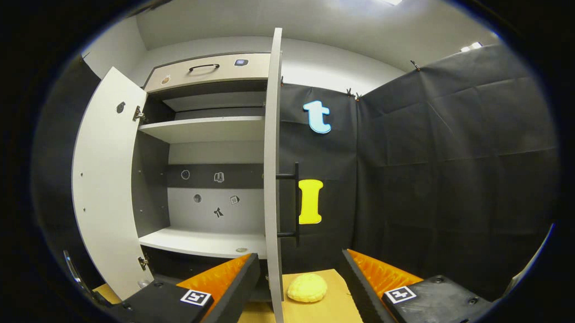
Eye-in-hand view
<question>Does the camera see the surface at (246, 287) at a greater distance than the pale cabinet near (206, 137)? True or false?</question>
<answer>False</answer>
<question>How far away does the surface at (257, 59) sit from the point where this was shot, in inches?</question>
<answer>It's about 21in away.</answer>
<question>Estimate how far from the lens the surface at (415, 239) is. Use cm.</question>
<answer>61cm or so.</answer>
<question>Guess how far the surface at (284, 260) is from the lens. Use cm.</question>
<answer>The camera is 96cm from the surface at (284, 260).</answer>
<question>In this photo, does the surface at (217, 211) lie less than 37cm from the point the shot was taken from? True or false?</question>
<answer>False</answer>
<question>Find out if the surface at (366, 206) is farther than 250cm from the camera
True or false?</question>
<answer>False</answer>
